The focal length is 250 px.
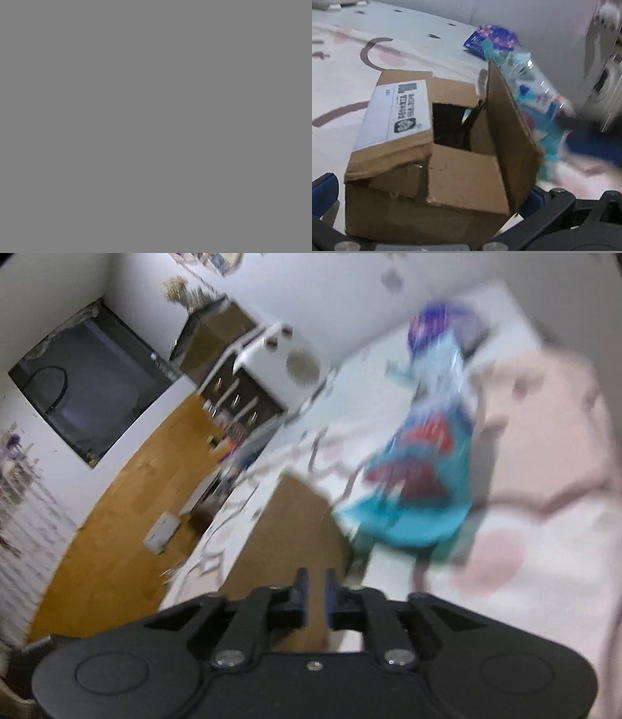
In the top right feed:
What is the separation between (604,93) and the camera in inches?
96.38

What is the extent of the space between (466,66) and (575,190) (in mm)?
269

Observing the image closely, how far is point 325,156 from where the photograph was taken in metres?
0.170

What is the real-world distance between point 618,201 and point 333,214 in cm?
15.4

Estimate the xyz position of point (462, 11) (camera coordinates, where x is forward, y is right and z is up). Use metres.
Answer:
(0.849, -0.005, 0.416)

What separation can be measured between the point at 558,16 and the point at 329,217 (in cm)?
95.1

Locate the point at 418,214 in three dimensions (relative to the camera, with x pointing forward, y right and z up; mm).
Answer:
(101, -20, -38)

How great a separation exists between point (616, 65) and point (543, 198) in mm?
2804

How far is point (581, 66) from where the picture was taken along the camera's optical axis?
93.2 centimetres

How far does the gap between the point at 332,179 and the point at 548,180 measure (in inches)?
7.74

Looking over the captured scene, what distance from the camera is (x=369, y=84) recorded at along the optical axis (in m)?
0.281

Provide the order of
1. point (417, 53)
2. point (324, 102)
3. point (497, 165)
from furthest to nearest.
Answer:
point (417, 53)
point (324, 102)
point (497, 165)

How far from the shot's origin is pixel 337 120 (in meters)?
0.207

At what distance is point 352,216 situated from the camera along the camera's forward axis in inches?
3.99

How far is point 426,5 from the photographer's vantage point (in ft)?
2.756

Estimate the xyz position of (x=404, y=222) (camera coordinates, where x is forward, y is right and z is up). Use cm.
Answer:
(10.3, -2.7, -4.4)

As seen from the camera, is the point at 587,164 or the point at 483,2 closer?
the point at 587,164

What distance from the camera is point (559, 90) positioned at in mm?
993

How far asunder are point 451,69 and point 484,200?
309 mm

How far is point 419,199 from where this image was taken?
97 mm

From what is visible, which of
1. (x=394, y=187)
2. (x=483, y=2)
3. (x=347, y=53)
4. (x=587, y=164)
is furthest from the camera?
(x=483, y=2)

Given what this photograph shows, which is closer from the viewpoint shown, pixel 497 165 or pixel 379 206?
pixel 379 206

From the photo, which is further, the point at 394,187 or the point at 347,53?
the point at 347,53
